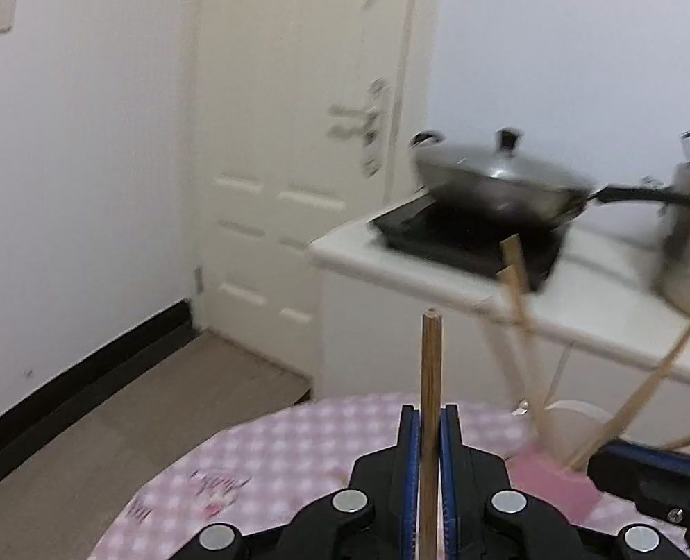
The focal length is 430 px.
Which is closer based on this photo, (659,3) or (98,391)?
(659,3)

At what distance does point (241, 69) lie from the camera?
1211 millimetres

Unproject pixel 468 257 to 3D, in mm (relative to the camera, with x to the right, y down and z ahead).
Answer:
(168, -33, 569)

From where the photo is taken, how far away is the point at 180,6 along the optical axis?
1.13 m

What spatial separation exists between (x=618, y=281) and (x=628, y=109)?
403mm

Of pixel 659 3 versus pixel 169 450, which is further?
pixel 169 450

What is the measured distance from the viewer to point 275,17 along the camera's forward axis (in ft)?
3.54

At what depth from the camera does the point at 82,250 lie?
1.24 meters

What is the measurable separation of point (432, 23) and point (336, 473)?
94.1 centimetres

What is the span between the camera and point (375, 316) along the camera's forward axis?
62.3 centimetres

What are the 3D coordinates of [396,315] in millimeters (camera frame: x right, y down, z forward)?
(73, 50, 602)

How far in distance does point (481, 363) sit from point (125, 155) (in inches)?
50.22

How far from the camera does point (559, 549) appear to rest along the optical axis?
0.180ft

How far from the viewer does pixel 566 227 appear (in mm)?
724

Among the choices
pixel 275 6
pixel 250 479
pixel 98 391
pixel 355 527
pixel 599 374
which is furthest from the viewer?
pixel 98 391

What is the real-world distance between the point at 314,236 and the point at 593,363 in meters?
0.94

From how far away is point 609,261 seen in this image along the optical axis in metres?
0.69

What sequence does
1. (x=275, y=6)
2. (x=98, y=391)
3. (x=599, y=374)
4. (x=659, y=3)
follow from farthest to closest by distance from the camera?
(x=98, y=391)
(x=275, y=6)
(x=659, y=3)
(x=599, y=374)

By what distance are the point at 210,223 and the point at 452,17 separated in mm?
1083

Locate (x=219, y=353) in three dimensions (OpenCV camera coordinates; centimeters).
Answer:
(-51.2, 28.4, 167.0)

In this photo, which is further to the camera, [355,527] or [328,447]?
[328,447]

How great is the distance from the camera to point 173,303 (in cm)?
168.7

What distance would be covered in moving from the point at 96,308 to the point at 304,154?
911 millimetres
